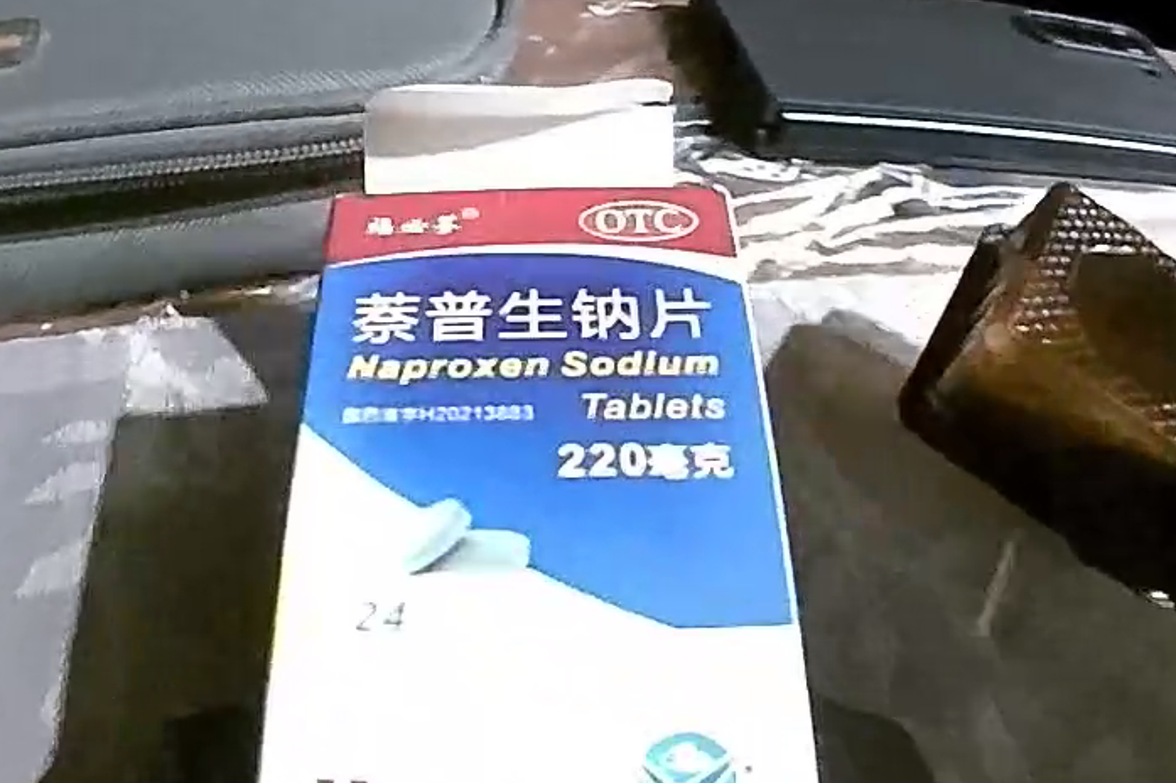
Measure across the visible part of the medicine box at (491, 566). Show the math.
Physical size ≈ 4.4 cm
Edge pixels: (282, 571), (789, 560)
Size in pixels = √((789 − 282)² + (571 − 560)²) = 507 px
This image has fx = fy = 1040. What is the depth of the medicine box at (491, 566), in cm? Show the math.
Depth = focal length × physical size ÷ size in pixels = 1040 × 4.4 ÷ 507 = 9.0 cm
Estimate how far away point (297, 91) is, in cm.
16.1
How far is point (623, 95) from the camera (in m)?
0.137
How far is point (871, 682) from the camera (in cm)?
14.7
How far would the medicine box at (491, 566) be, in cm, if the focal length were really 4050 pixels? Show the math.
Depth = focal length × physical size ÷ size in pixels = 4050 × 4.4 ÷ 507 = 35.1 cm
